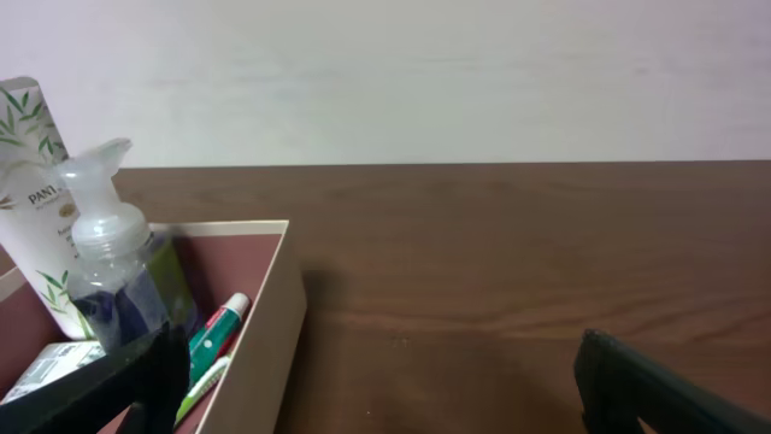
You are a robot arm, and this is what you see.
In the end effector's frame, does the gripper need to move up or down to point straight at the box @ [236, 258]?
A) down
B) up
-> A
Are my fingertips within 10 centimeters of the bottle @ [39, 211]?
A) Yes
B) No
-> B
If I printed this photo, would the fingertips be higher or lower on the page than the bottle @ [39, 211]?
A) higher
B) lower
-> B
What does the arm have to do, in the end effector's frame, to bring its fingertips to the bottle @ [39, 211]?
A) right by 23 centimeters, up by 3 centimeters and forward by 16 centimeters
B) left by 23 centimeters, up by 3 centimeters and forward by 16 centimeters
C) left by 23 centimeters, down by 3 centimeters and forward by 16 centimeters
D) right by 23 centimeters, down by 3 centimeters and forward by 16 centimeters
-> C
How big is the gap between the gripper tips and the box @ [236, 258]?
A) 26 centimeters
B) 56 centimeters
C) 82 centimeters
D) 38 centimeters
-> A
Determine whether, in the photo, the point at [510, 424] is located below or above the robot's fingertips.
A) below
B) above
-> A
